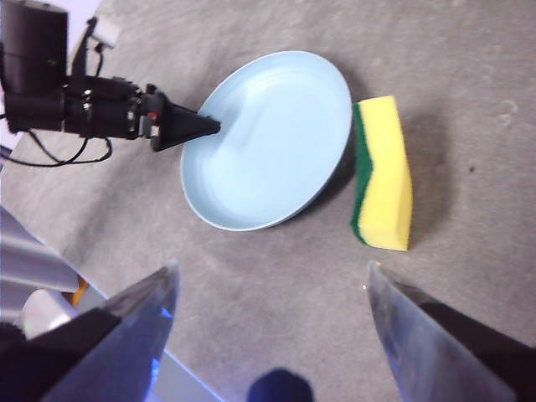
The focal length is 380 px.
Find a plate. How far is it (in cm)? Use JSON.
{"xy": [249, 175], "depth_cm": 40.0}
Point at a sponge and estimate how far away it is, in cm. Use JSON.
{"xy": [380, 222], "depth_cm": 24.6}
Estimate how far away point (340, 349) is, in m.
0.293
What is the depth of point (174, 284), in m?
0.120
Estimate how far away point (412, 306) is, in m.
0.099
